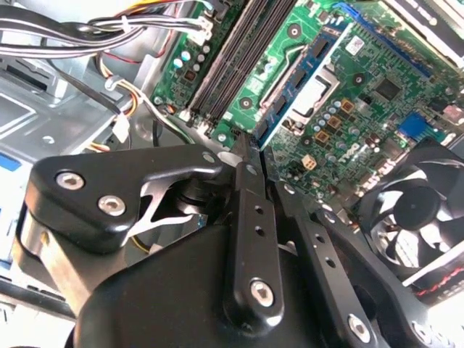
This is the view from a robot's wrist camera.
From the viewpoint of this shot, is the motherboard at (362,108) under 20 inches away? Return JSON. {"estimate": true}
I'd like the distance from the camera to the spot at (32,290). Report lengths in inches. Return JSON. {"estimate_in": 7.6}
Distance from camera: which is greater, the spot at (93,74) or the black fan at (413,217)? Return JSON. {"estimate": "spot at (93,74)"}
